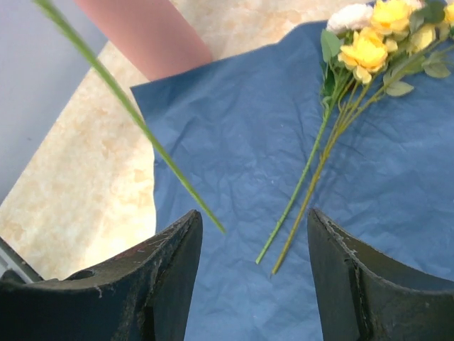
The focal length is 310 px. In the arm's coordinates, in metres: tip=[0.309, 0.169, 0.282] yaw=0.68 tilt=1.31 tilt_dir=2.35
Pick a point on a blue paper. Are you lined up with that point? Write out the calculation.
Blue paper: pixel (440, 186)
Going straight down, the gripper lands at: (330, 274)
Error right in the image ≈ 0.141 m
Error up in the image ≈ 0.095 m
Image right, in the arm's axes = (cos(yaw), sin(yaw)) = (cos(0.68), sin(0.68)) = (0.778, 0.629)
Image up, in the arm's axes = (-sin(yaw), cos(yaw)) = (-0.629, 0.778)
Move = error right × image right + error up × image up = 0.141 × (0.778, 0.629) + 0.095 × (-0.629, 0.778) = (0.050, 0.163) m
Goal = tip + move = (0.309, 0.169) + (0.050, 0.163) = (0.359, 0.332) m
Length of the move = √(0.050² + 0.163²) = 0.170 m
Lined up (within 0.02 m)? 0.170 ≥ 0.02, so no
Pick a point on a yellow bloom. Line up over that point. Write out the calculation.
Yellow bloom: pixel (363, 56)
Going straight down, the gripper lands at: (330, 274)
Error right in the image ≈ 0.076 m
Error up in the image ≈ 0.256 m
Image right, in the arm's axes = (cos(yaw), sin(yaw)) = (cos(0.68), sin(0.68)) = (0.778, 0.629)
Image up, in the arm's axes = (-sin(yaw), cos(yaw)) = (-0.629, 0.778)
Move = error right × image right + error up × image up = 0.076 × (0.778, 0.629) + 0.256 × (-0.629, 0.778) = (-0.102, 0.247) m
Goal = tip + move = (0.309, 0.169) + (-0.102, 0.247) = (0.207, 0.416) m
Length of the move = √((-0.102)² + 0.247²) = 0.267 m
Lined up already (within 0.02 m)? 0.267 ≥ 0.02, so no
